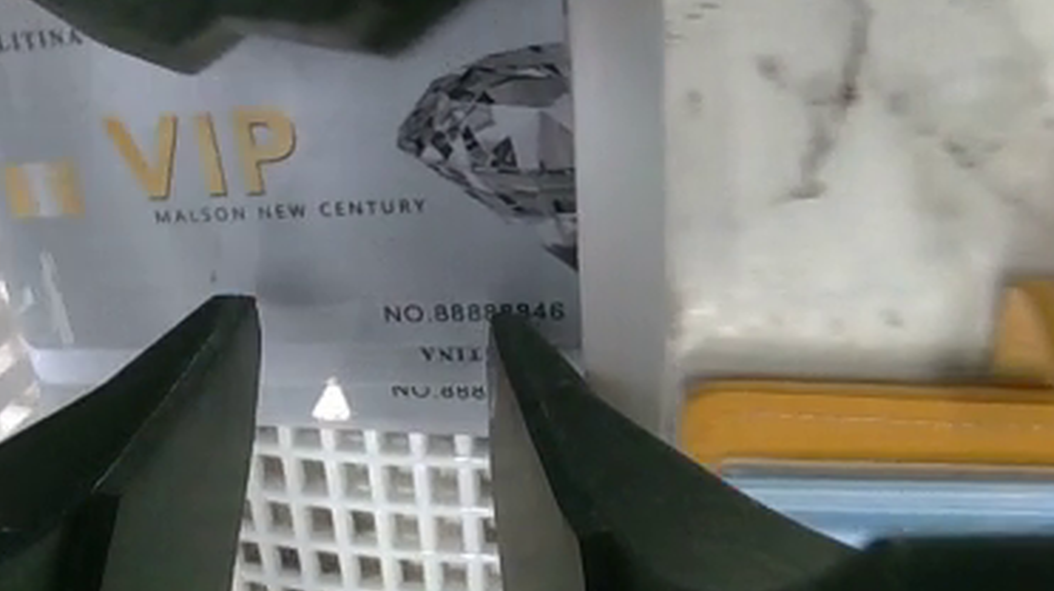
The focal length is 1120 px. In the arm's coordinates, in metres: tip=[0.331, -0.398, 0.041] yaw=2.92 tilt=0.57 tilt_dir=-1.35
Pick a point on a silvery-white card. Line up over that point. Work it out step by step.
Silvery-white card: at (387, 197)
Spot straight below the gripper: (406, 279)
Error right in the picture ≈ -0.002 m
Error up in the picture ≈ 0.014 m
Picture right, in the arm's axes = (cos(yaw), sin(yaw)) = (cos(2.92), sin(2.92)) = (-0.976, 0.220)
Picture up, in the arm's axes = (-sin(yaw), cos(yaw)) = (-0.220, -0.976)
Move = error right * picture right + error up * picture up = -0.002 * (-0.976, 0.220) + 0.014 * (-0.220, -0.976) = (-0.001, -0.014) m
Target = tip + move = (0.331, -0.398) + (-0.001, -0.014) = (0.330, -0.412) m
Length of the move = sqrt((-0.001)^2 + (-0.014)^2) = 0.014 m
Already lined up (within 0.02 m)? 0.014 < 0.02, so yes
